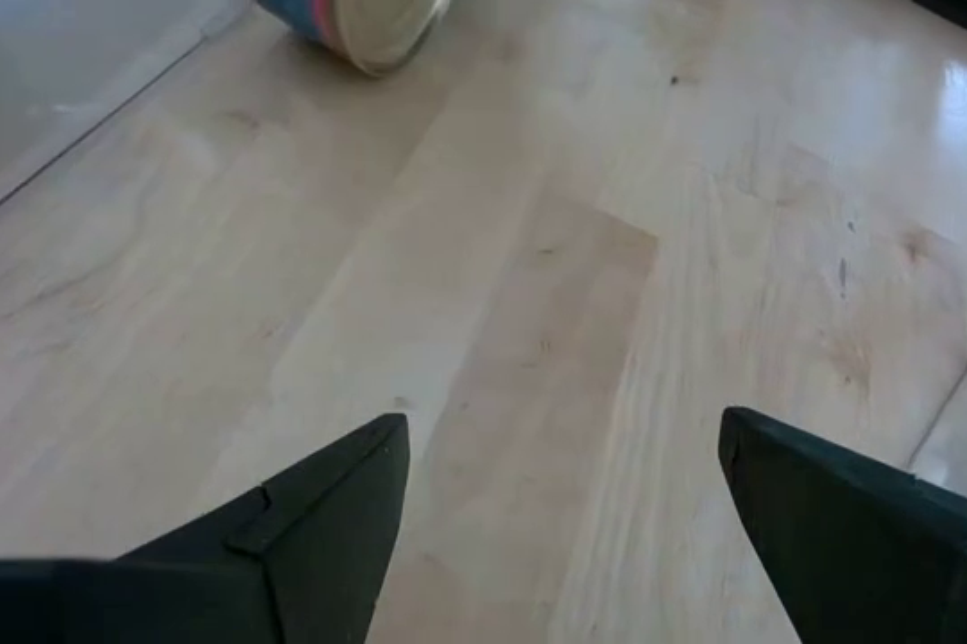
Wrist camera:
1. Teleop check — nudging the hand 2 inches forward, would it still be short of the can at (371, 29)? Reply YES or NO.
YES
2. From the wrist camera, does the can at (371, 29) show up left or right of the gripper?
Left
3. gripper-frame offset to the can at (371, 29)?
Left 2.3 inches, up 3.3 inches and forward 4.9 inches
